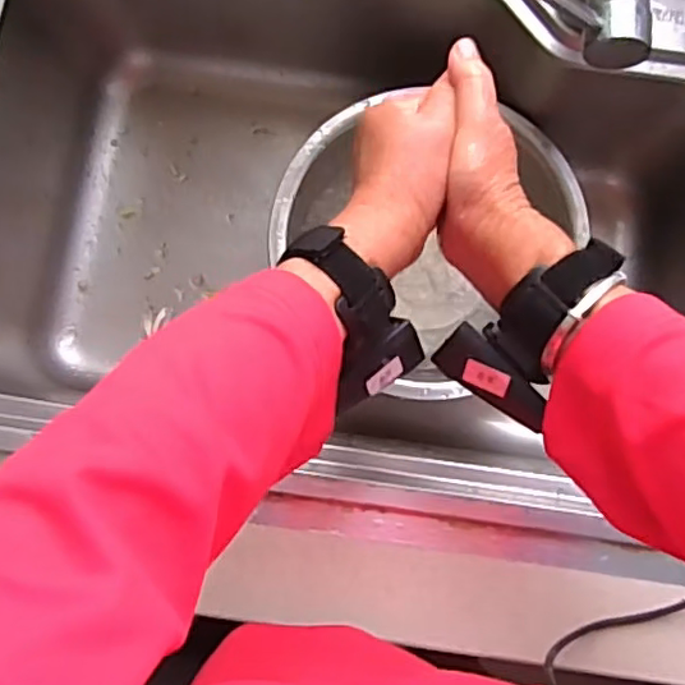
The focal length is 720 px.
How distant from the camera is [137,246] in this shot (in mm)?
744

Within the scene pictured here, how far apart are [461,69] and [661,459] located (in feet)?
0.751

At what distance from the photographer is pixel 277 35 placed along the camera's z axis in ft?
2.348

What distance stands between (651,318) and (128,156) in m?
0.583

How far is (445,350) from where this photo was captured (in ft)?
1.261

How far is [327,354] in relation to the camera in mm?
333

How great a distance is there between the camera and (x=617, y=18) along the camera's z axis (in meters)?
0.455

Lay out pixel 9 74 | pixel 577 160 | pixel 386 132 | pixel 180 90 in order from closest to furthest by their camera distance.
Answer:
pixel 386 132, pixel 9 74, pixel 577 160, pixel 180 90

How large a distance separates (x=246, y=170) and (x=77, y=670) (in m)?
0.612

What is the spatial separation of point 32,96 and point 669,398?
586 millimetres

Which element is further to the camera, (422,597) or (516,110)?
(516,110)

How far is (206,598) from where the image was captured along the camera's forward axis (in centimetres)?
49.3

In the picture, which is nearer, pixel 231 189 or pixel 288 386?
pixel 288 386

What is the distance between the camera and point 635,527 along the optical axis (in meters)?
0.355

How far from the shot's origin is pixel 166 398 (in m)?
0.266

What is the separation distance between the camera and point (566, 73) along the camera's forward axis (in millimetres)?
591

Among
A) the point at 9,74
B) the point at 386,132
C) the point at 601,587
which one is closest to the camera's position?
the point at 386,132

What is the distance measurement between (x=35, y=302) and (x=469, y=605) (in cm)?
47.8

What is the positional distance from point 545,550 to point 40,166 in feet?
1.801

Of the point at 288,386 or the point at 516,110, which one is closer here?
the point at 288,386

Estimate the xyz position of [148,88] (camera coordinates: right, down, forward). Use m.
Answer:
(-0.200, -0.267, 0.741)

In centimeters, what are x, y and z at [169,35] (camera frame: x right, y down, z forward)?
(-17.2, -31.0, 70.8)

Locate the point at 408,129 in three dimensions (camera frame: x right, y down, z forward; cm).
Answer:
(3.6, -11.7, 38.2)
